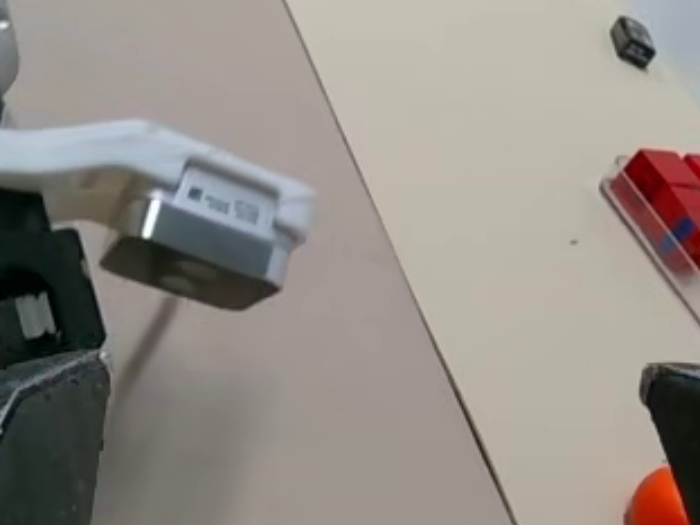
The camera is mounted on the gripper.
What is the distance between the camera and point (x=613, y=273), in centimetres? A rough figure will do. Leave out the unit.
50
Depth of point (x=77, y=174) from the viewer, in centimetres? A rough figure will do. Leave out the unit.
19
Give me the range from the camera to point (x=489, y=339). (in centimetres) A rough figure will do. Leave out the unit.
40
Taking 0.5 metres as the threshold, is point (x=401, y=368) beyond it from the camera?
No
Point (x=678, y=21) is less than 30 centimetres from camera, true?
No
